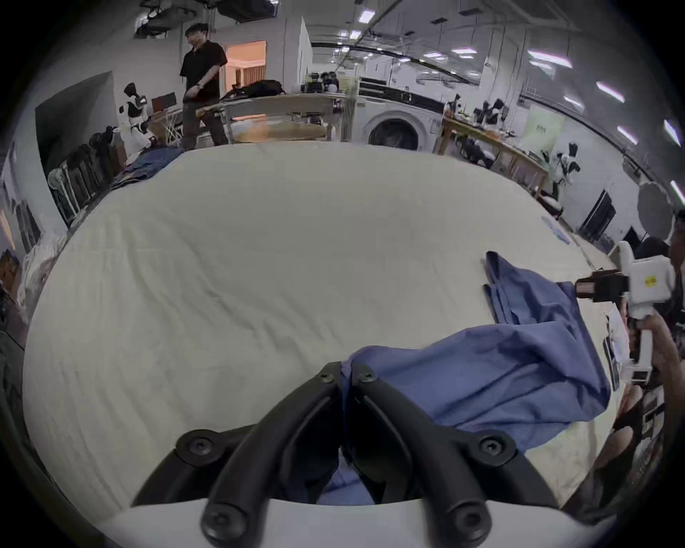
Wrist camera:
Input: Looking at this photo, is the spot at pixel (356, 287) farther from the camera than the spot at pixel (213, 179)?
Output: no
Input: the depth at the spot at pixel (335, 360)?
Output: 17.5 centimetres
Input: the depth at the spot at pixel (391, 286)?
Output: 23.5 centimetres
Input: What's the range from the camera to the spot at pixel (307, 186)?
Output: 37.7 centimetres
